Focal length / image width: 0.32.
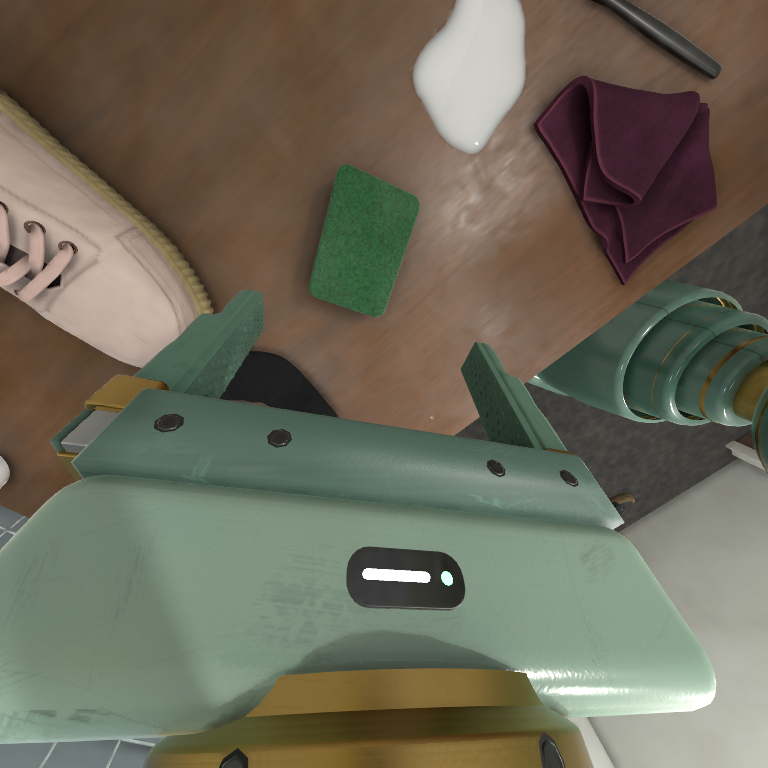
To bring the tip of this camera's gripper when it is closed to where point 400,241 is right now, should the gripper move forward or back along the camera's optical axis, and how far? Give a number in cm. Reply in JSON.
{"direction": "forward", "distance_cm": 6.9}

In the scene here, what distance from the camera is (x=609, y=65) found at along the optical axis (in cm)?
22.2

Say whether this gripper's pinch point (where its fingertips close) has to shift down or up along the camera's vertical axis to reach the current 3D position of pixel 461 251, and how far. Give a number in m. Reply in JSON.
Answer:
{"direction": "up", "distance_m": 0.096}

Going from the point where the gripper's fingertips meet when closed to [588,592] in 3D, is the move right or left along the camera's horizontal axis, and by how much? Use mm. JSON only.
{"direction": "right", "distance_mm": 42}

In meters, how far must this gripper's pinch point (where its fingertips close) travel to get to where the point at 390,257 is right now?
0.104

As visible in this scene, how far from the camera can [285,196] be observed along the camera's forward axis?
224 millimetres

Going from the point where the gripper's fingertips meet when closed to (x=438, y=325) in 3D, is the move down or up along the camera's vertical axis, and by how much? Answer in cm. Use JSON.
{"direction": "up", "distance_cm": 3.3}

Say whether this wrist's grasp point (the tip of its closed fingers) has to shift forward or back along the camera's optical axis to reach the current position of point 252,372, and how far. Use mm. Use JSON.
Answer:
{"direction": "forward", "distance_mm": 113}

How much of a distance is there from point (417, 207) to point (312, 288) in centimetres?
10.1

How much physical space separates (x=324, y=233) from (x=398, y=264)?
0.061 meters

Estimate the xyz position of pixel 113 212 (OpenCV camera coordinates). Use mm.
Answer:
(-182, -115, 189)

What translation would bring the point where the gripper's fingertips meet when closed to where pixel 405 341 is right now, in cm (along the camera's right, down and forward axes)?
(2.8, -1.7, 13.5)

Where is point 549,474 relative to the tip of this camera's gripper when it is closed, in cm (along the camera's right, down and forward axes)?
(4.8, 4.9, -8.0)

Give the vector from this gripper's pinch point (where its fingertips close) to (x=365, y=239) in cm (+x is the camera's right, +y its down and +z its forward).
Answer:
(-0.8, -8.5, 6.5)

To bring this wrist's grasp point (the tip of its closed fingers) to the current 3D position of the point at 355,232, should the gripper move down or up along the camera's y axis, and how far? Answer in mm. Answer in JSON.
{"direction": "up", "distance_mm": 89}

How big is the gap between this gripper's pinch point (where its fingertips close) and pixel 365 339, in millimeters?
130

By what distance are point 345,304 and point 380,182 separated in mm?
90

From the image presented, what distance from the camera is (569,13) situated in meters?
0.207

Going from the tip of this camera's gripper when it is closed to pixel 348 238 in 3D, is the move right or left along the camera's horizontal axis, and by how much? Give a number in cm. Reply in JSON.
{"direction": "left", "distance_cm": 2.1}

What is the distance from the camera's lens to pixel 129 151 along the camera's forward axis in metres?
0.200
